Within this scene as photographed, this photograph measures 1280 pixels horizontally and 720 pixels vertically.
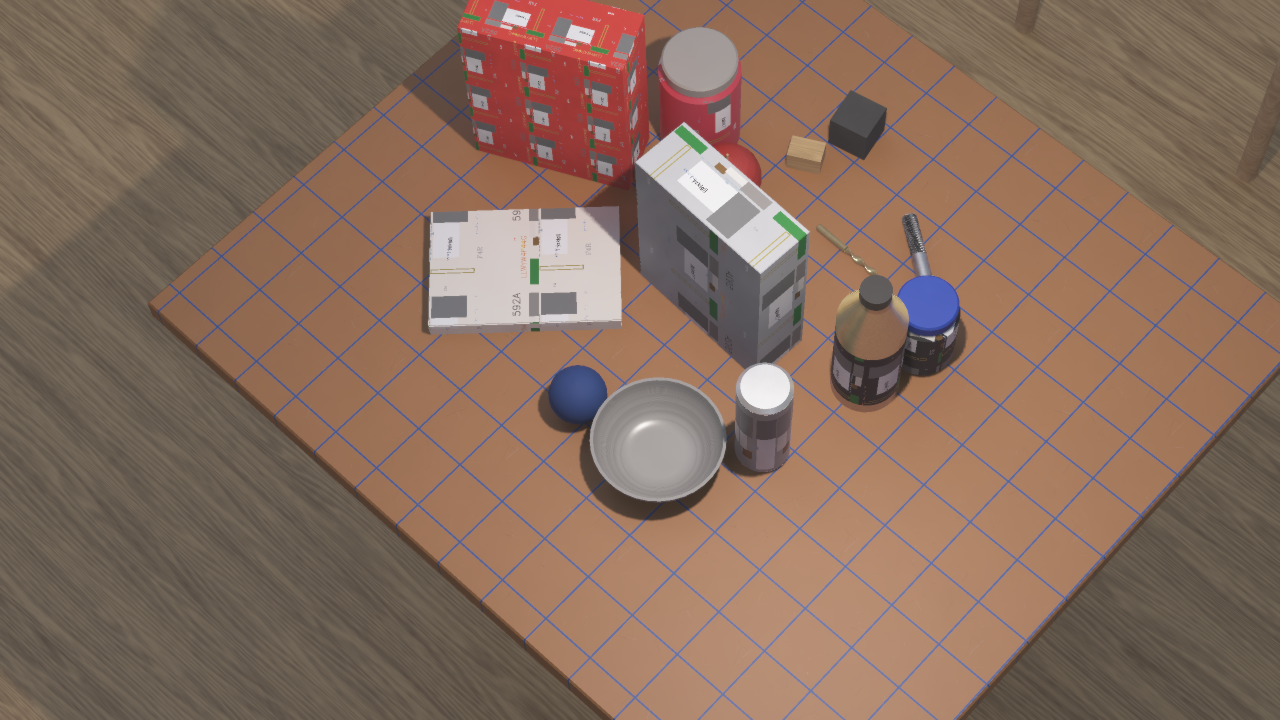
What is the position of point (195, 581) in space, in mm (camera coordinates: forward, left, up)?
(3067, 567, -283)

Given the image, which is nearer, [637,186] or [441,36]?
[637,186]

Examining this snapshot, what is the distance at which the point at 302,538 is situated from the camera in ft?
10.140

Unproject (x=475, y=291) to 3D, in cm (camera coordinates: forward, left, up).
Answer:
(236.8, 16.2, 6.8)

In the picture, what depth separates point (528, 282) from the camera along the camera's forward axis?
93.37 inches

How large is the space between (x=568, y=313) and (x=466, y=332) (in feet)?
0.338

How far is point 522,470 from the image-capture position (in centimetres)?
229.8

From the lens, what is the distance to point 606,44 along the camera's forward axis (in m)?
2.256

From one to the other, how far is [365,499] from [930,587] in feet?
1.775

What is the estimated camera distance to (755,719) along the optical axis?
85.81 inches

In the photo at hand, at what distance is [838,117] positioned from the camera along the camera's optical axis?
7.943 feet

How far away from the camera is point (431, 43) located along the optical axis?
343.5 cm

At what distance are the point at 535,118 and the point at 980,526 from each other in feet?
1.934

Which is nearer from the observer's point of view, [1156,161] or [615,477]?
[615,477]

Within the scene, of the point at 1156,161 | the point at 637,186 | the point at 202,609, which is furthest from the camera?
the point at 1156,161

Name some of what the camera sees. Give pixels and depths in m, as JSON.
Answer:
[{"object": "box", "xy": [558, 85], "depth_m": 2.302}, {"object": "block", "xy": [806, 154], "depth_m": 2.424}]

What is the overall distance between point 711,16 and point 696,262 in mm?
391

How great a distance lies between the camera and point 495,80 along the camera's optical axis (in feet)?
7.649
